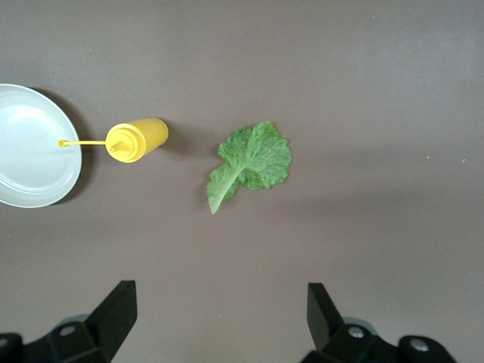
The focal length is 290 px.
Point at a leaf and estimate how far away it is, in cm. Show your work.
Location: (255, 153)
Endpoints: (210, 178), (288, 143)
Apparent span = sqrt((288 - 210)**2 + (178 - 143)**2) = 85 px
Physical span ~ 14.2 cm
Depth = focal length * physical span / apparent span = 290 * 14.2 / 85 = 48.4 cm
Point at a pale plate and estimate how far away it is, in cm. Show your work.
Location: (39, 172)
Endpoints: (40, 94), (40, 206)
Apparent span = 206 - 94 = 112 px
Physical span ~ 18.7 cm
Depth = focal length * physical span / apparent span = 290 * 18.7 / 112 = 48.4 cm
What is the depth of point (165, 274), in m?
0.56
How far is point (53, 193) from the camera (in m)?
0.49
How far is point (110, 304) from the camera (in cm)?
12.4
